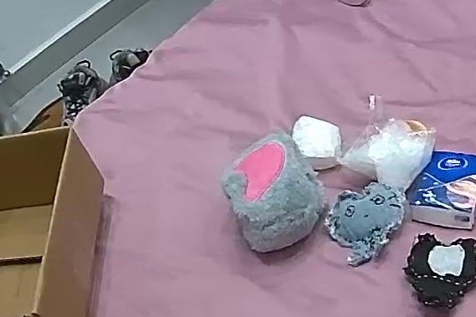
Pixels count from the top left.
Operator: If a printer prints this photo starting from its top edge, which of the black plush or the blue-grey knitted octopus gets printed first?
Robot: the blue-grey knitted octopus
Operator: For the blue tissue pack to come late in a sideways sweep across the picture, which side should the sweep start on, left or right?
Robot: left
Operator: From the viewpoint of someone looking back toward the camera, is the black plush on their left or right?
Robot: left
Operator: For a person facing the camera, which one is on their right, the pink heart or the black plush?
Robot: the pink heart
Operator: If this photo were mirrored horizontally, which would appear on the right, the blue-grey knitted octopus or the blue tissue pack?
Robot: the blue-grey knitted octopus
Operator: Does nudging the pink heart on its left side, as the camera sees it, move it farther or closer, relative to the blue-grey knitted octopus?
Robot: closer
